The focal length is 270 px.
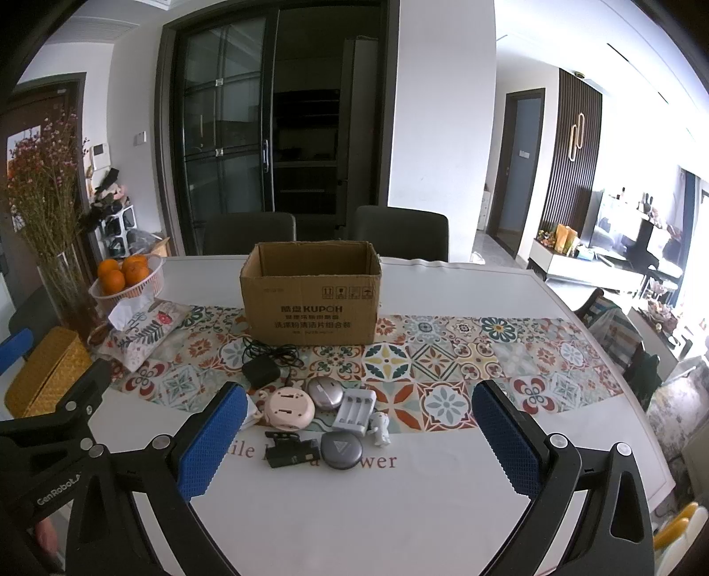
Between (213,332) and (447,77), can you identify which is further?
(447,77)

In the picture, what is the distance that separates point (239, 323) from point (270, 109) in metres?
1.449

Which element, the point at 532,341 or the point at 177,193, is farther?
the point at 177,193

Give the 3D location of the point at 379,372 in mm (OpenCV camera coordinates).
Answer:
(36, 117, 461)

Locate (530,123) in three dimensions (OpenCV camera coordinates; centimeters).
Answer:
(217.5, -229.8, 237.5)

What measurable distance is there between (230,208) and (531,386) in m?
1.923

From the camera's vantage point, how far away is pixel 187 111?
1218mm

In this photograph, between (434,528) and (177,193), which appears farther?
(177,193)

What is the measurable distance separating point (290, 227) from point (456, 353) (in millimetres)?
651

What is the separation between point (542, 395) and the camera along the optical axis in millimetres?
408

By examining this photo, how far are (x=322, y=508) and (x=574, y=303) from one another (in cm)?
275.6

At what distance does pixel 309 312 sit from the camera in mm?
448

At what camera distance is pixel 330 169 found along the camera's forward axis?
6.023 feet

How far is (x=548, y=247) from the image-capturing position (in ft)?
7.153

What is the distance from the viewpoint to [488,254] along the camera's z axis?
9.589ft

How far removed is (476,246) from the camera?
121.75 inches

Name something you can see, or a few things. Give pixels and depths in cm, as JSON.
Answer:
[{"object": "dark round puck", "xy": [341, 450], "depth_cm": 31.2}, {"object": "pink round case", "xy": [290, 408], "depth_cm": 35.3}, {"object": "black clip", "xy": [290, 452], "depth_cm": 30.6}, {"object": "white battery charger", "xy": [355, 410], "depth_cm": 38.1}, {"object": "grey oval case", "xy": [325, 391], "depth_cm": 38.6}, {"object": "open cardboard box", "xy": [310, 301], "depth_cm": 43.6}]

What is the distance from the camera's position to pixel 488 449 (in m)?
0.331
